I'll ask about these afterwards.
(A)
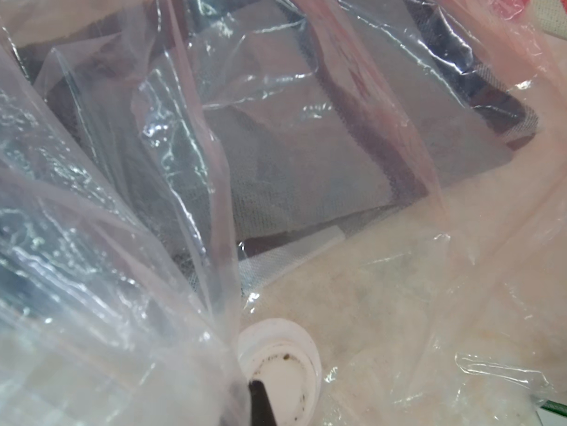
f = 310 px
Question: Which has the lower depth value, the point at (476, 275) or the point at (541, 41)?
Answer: point at (476, 275)

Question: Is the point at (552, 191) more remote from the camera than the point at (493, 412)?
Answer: yes

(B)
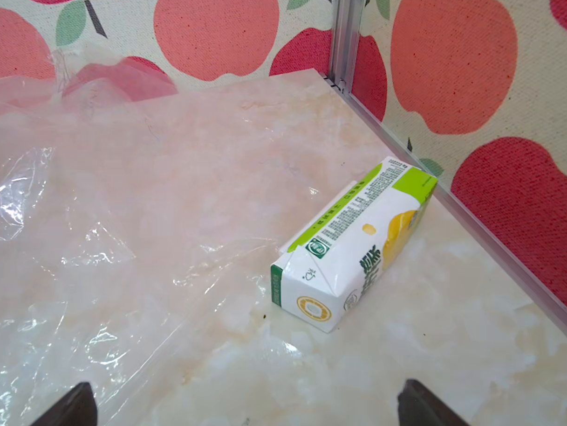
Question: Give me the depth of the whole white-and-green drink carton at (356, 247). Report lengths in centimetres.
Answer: 21.0

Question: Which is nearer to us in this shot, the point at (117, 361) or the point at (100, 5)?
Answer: point at (117, 361)

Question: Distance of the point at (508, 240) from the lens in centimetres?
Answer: 34.6

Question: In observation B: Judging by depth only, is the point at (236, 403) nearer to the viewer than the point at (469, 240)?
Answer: yes

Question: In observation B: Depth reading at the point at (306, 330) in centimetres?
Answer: 21.6

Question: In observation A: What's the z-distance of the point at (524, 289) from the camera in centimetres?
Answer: 30.7

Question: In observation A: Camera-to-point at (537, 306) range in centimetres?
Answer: 30.6

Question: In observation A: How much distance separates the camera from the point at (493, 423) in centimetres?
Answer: 27.3

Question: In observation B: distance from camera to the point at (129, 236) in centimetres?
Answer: 27.0

